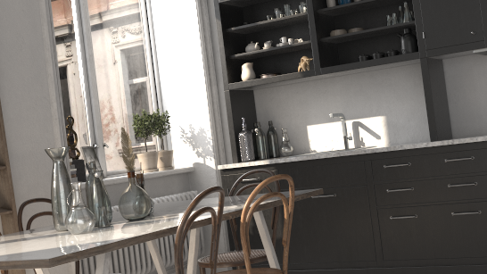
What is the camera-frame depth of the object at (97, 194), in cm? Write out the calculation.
Edge pixels: (86, 161), (107, 226)
True size across the view ≈ 31.8 cm
Size in pixels = √((107 − 86)² + (226 − 161)²) = 68 px
Focal length ≈ 790 px
Distance = focal length × true size / size in pixels = 790 × 31.8 / 68 = 369.4 cm
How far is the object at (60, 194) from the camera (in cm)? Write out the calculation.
Edge pixels: (56, 147), (65, 230)
True size across the view ≈ 38.5 cm
Size in pixels = √((65 − 56)² + (230 − 147)²) = 83 px
Distance = focal length × true size / size in pixels = 790 × 38.5 / 83 = 366.4 cm
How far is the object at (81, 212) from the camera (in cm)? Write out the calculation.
Edge pixels: (79, 182), (79, 234)
True size across the view ≈ 22.1 cm
Size in pixels = 234 − 182 = 52 px
Distance = focal length × true size / size in pixels = 790 × 22.1 / 52 = 335.8 cm
